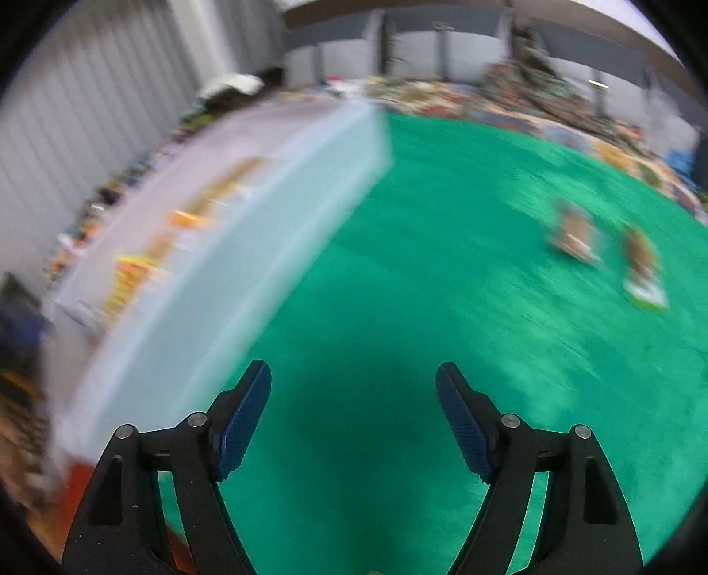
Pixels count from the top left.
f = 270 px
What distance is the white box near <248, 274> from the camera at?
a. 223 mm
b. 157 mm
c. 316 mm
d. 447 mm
a
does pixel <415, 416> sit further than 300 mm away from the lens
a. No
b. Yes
a
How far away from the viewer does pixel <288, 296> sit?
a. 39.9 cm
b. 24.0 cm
b
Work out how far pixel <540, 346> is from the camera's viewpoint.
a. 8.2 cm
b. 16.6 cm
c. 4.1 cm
b
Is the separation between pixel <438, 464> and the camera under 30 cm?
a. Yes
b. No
a
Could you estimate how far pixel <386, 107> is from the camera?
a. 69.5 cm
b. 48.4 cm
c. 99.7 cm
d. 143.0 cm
a
